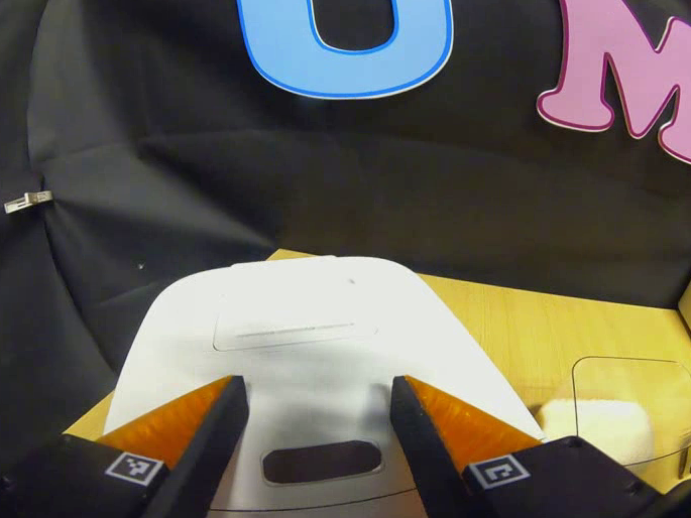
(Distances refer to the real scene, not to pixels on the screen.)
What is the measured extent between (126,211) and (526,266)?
755 mm

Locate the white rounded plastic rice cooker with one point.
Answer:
[304,356]

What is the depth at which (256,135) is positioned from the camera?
1.481 feet

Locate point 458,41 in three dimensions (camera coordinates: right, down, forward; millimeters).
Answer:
(143, -294, 288)

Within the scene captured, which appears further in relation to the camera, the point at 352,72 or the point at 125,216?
the point at 125,216

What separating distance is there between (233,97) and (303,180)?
189 millimetres

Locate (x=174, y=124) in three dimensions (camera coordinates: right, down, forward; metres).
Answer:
(-0.294, -0.267, 0.460)

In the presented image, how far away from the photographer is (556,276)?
492 mm

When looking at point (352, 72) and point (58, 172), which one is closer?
point (352, 72)

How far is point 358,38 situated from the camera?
315 mm

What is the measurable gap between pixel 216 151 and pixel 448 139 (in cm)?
36.9

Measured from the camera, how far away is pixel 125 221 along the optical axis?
21.04 inches

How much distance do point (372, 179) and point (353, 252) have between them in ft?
0.558

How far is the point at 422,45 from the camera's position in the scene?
0.302 metres

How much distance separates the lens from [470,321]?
1.527 ft

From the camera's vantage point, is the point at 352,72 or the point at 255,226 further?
the point at 255,226

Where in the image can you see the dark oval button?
[322, 462]

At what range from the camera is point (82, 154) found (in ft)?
1.432

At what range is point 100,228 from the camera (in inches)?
19.99
